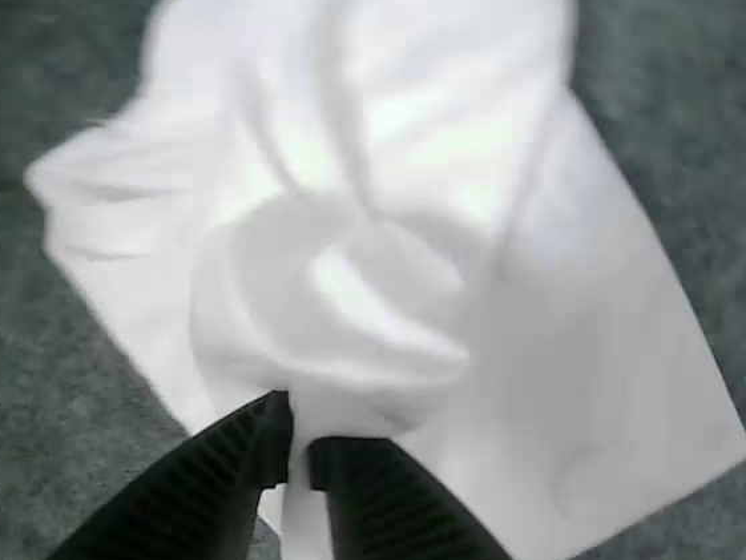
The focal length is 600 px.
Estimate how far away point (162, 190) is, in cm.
14.4
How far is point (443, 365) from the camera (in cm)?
16.0
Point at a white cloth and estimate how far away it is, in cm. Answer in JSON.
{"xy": [357, 202], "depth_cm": 14.5}
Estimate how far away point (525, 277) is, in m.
0.154
